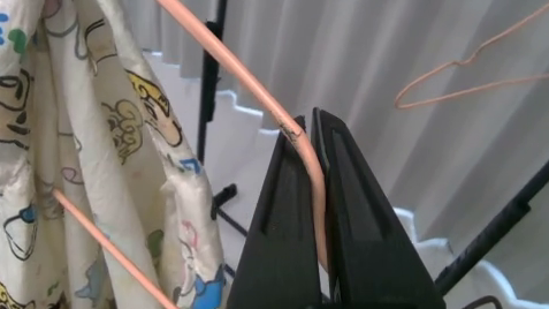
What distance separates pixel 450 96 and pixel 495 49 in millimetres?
185

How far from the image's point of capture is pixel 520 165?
1119mm

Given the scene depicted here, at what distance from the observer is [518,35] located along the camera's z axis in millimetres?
973

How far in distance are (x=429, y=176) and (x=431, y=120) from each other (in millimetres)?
237

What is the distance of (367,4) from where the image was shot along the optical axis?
1.206m

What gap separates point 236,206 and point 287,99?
20.66 inches

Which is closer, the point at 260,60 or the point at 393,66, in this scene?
the point at 393,66

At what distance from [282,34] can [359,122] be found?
1.550 ft

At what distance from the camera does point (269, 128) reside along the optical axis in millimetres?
1742

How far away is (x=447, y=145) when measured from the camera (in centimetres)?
126.3

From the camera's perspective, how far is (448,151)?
1272mm

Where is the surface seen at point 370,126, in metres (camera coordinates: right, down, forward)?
(0.370, -0.110, 1.423)

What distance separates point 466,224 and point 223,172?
37.34 inches

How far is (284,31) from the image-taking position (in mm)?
1466

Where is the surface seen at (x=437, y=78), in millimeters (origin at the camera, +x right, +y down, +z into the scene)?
(526, -243, 1168)

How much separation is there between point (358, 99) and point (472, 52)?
43.4 cm

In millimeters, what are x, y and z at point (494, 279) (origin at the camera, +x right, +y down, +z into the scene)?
(821, 465, 1385)

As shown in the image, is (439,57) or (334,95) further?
(334,95)

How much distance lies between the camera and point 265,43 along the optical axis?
158.2 centimetres

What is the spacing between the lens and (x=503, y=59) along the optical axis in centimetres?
102.8
